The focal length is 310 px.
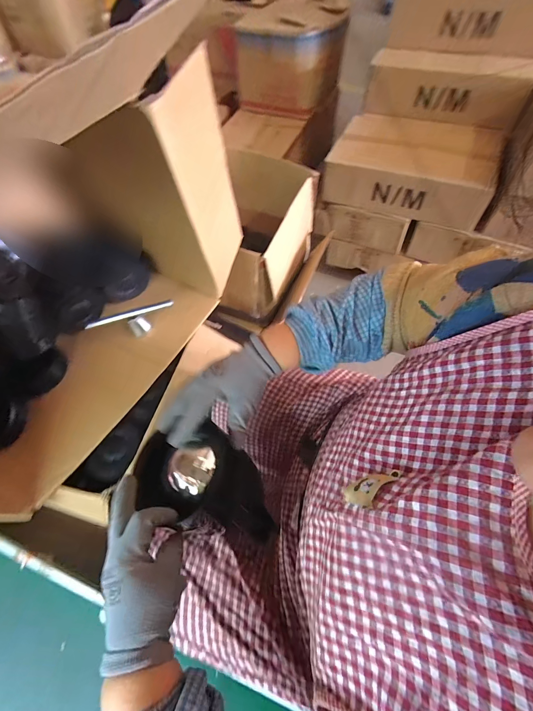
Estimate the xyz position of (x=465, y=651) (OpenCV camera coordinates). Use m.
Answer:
(0.113, 0.168, 0.175)

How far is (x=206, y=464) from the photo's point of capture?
0.391 metres

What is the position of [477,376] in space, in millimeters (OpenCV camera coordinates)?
(166, 17, 243)

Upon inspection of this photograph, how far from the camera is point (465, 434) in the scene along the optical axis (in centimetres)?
23.3

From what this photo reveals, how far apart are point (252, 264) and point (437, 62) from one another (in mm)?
1419

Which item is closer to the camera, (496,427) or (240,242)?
(496,427)

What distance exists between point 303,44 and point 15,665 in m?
2.564

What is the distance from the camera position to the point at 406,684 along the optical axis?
19.6cm

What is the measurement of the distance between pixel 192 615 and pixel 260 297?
0.825 meters

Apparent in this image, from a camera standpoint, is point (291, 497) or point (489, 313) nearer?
point (489, 313)

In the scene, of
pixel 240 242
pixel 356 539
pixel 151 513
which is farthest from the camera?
pixel 240 242

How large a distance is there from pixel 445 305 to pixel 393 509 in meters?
0.204

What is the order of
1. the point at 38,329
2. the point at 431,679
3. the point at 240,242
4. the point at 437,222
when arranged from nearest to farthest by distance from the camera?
1. the point at 431,679
2. the point at 38,329
3. the point at 240,242
4. the point at 437,222

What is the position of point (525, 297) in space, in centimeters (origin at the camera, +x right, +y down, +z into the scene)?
(19.8, -4.4, 23.7)

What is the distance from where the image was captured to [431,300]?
0.326 m

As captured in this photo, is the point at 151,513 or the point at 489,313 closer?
the point at 489,313

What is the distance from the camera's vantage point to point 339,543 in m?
0.253

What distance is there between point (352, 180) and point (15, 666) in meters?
1.683

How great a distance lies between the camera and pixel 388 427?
0.286m

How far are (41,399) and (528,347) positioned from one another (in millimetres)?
839

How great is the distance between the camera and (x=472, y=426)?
0.231 m

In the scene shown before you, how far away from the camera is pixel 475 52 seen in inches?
53.45

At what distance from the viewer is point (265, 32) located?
1651 millimetres
